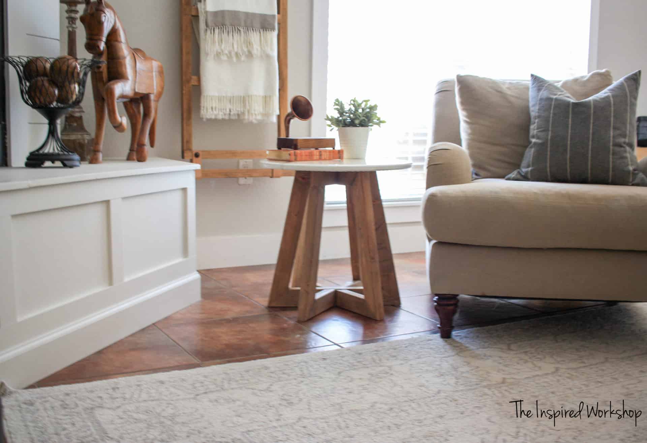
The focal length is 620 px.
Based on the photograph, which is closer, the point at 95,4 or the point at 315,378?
the point at 315,378

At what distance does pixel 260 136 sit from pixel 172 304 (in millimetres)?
1095

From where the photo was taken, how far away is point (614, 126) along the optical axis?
7.11 feet

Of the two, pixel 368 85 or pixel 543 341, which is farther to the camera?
pixel 368 85

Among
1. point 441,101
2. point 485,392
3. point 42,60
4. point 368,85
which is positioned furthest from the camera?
point 368,85

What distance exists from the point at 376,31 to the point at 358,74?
26 centimetres

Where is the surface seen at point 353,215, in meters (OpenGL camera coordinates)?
(0.11, 0.02, -2.33)

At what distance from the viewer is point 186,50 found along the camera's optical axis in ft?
9.09

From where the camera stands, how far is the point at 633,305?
238 centimetres

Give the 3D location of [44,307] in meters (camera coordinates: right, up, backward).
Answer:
(-0.75, -0.23, -1.68)

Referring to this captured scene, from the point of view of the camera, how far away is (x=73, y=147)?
7.64 ft

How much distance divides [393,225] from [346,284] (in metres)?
1.01

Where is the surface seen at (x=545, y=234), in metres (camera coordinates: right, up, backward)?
(0.66, -0.04, -1.85)

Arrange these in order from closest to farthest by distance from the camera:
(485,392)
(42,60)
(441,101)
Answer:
(485,392), (42,60), (441,101)

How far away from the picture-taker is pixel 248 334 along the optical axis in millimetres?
2021

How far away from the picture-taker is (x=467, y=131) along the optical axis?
8.00 ft

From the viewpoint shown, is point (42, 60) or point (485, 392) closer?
point (485, 392)

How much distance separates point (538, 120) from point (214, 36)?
141 centimetres

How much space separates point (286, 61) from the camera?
2.96 m

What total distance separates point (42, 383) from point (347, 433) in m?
0.83

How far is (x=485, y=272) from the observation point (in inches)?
74.7

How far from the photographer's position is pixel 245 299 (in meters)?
2.46

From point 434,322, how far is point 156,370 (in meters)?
0.96
